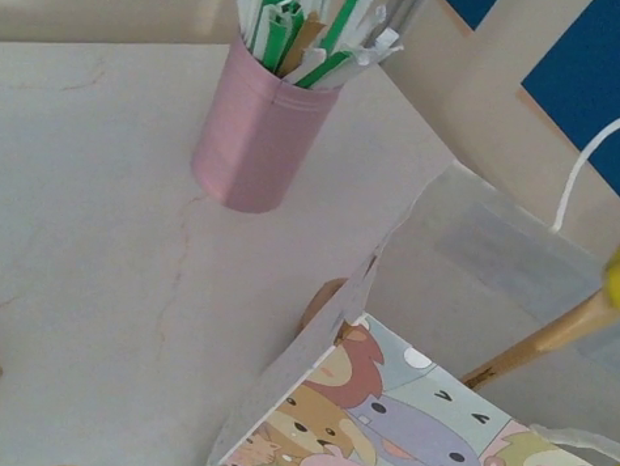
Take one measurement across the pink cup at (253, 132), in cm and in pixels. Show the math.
True size ≈ 9.6 cm
Edge pixels: (210, 111), (303, 158)
Size in pixels = √((303 − 210)² + (158 − 111)²) = 104 px
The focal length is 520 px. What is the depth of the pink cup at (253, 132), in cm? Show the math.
Distance = focal length × true size ÷ size in pixels = 520 × 9.6 ÷ 104 = 48.0 cm
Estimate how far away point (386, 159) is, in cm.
70.5
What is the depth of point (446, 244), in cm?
27.7
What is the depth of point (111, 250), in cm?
43.9
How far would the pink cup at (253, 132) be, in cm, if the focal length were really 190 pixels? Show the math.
Distance = focal length × true size ÷ size in pixels = 190 × 9.6 ÷ 104 = 17.5 cm
